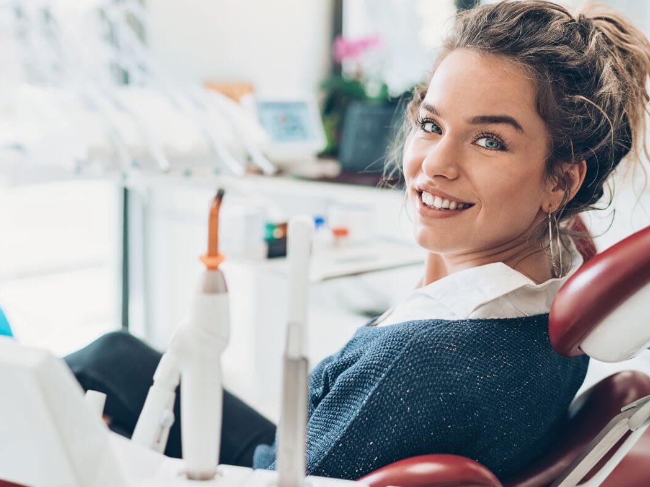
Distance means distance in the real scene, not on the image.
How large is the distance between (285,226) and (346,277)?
347 millimetres

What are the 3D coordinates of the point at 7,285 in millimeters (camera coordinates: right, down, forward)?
(-1335, 178, 3147)

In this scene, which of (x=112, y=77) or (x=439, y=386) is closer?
(x=439, y=386)

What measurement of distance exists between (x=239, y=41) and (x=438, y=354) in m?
2.45

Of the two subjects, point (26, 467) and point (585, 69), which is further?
point (585, 69)

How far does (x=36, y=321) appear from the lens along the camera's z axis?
3.07 meters

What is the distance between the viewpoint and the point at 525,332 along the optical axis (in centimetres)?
93

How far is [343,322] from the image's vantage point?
2.42 m

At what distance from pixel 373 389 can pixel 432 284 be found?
0.23m

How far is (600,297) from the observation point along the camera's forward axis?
730mm

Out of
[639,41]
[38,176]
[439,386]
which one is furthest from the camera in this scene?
[38,176]

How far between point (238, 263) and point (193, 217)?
3.03 ft

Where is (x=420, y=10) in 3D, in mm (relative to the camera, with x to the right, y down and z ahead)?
(405, -989, 3244)

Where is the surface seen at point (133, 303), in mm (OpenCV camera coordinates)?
(-802, 253, 3151)

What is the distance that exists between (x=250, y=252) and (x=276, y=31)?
143 cm

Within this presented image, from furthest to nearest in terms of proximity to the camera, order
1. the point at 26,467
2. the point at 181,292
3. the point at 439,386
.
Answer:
1. the point at 181,292
2. the point at 439,386
3. the point at 26,467

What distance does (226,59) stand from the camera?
3027 millimetres

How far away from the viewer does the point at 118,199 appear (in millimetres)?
3011

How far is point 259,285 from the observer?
2626 mm

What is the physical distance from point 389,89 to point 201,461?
2.47 meters

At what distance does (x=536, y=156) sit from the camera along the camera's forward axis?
39.1 inches

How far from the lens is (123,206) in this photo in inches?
119

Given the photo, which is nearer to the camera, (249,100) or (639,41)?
(639,41)
